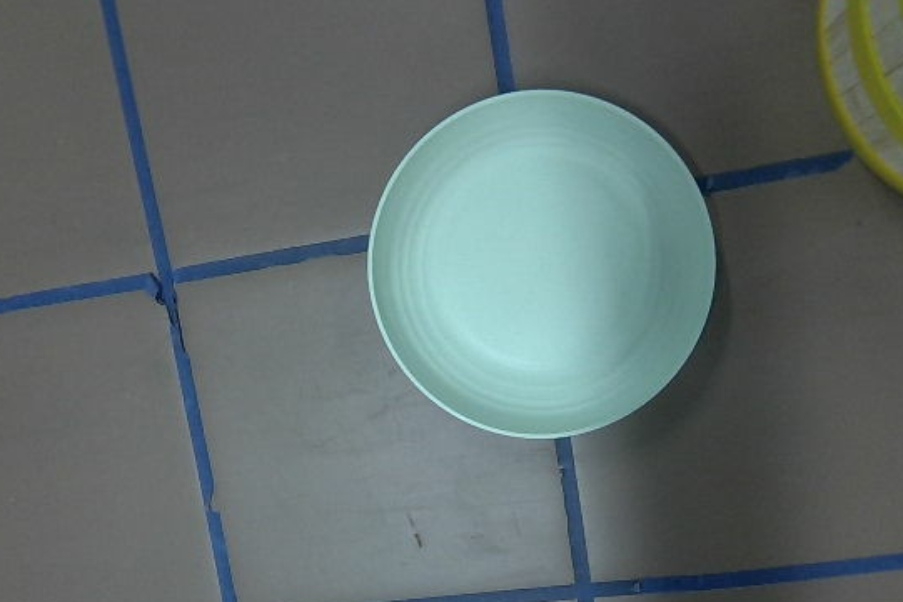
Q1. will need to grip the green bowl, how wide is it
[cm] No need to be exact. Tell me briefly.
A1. 20 cm, roughly.

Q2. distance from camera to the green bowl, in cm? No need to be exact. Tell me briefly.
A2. Somewhere near 47 cm.

